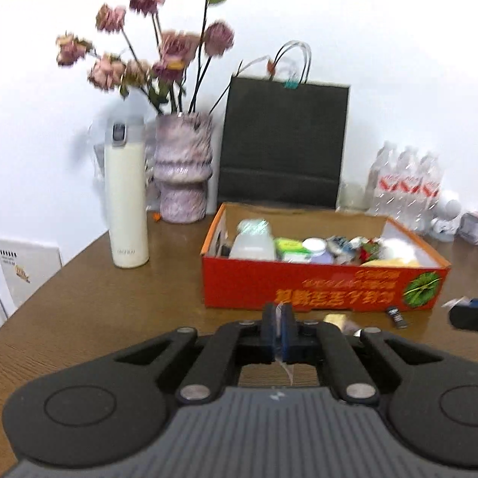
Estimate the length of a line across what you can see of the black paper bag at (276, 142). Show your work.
Actual size ≈ 24.7 cm
Edges: (222, 138), (343, 149)
Apparent size = √((343 − 222)² + (149 − 138)²) = 121 px
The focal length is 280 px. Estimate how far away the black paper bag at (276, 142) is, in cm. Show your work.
Depth = focal length × actual size / apparent size = 280 × 24.7 / 121 = 57.2 cm
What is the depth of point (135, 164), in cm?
35.3
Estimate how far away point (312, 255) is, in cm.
48.7
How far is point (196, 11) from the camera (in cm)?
50.3
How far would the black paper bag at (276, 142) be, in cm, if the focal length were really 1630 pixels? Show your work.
Depth = focal length × actual size / apparent size = 1630 × 24.7 / 121 = 332.7 cm
